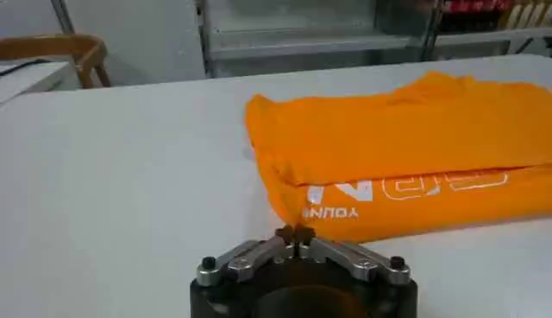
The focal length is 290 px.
(1) How far is the spot at pixel (345, 47) from me, looking through this camera?
Solution: 126.7 cm.
(2) distance from camera to the shirt near (405, 147)?
Solution: 33.8 cm.
(3) What depth would a depth sensor at the camera report for the lettering near (366, 192)?
Solution: 27.1 cm.
(4) Quick sanity check: the spot at pixel (334, 31) more than 300 cm out from the camera? Yes or no?
Solution: No.
(5) Which is at a greater distance from the camera, the spot at pixel (497, 134) or the spot at pixel (353, 98)?
Solution: The spot at pixel (353, 98).
